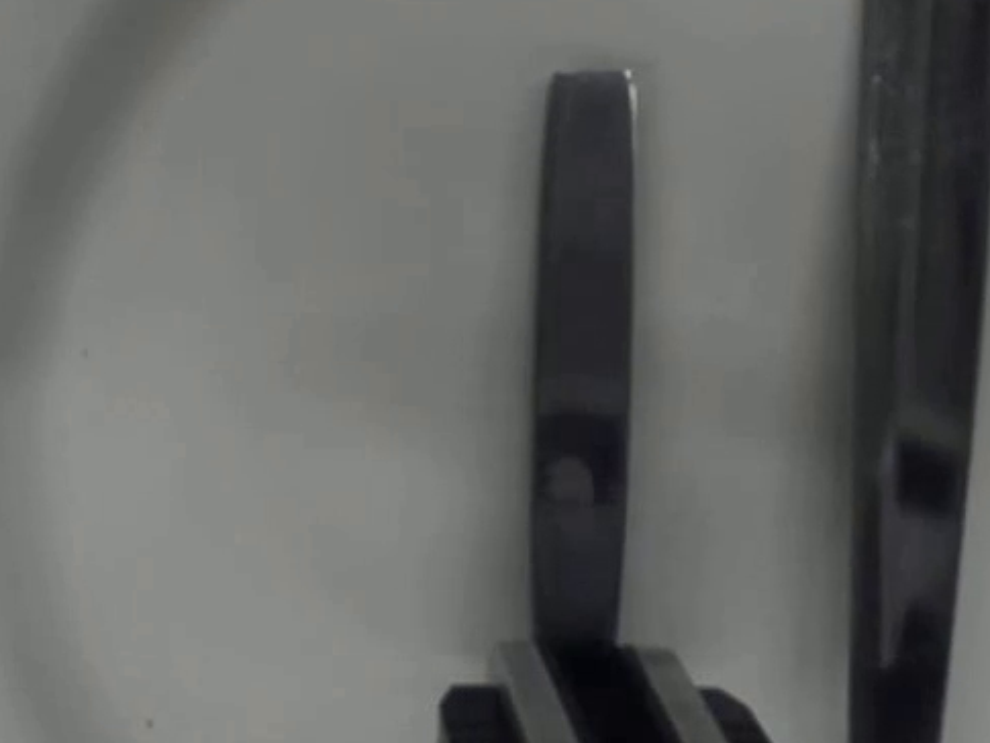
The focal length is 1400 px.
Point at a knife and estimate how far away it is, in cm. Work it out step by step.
Location: (586, 309)
Endpoints: (573, 648), (590, 71)
Span in pixels = √((590 - 573)² + (648 - 71)²) = 577 px
True span ≈ 7.0 cm
Depth = focal length · true span / span in pixels = 1400 · 7.0 / 577 = 17.0 cm
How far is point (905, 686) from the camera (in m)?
0.18
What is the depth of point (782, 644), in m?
0.18
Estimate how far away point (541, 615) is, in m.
0.17
